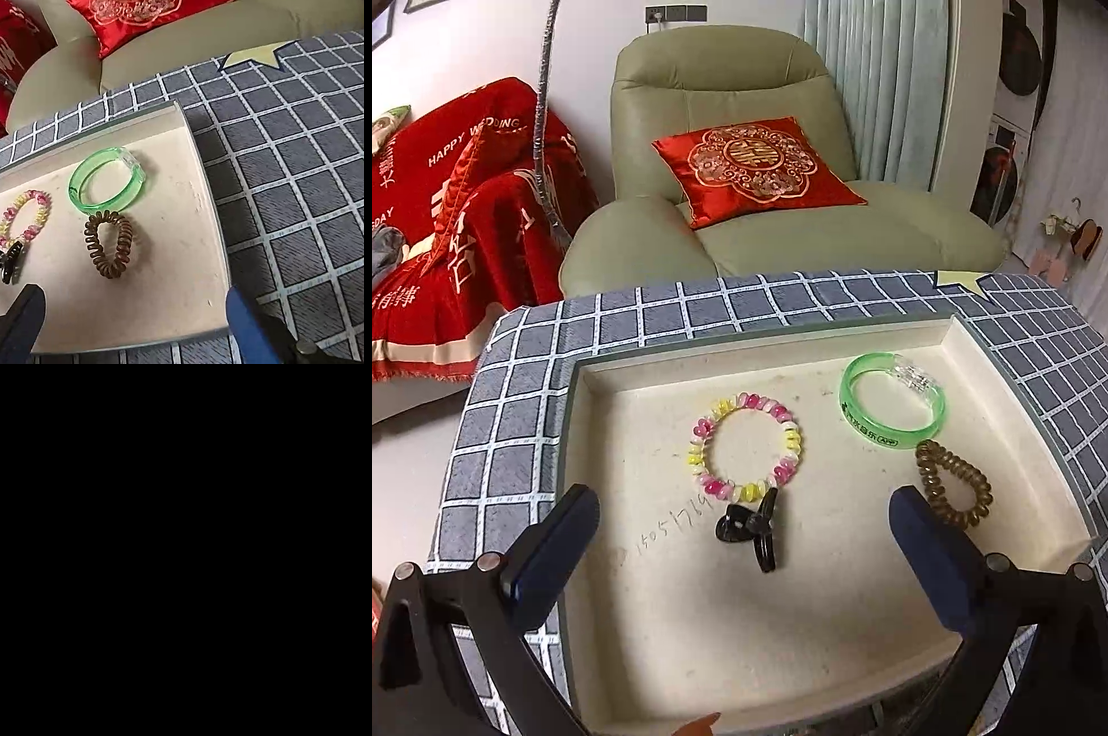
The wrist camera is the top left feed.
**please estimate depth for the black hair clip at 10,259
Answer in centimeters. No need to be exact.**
23 centimeters

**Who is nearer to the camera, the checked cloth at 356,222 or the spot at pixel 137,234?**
the checked cloth at 356,222

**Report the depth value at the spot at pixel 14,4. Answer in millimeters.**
1060 millimeters

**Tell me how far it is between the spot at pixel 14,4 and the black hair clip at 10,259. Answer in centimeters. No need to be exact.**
141 centimeters

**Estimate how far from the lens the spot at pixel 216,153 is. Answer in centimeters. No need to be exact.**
27 centimeters

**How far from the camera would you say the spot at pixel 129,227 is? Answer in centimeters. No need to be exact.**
23 centimeters

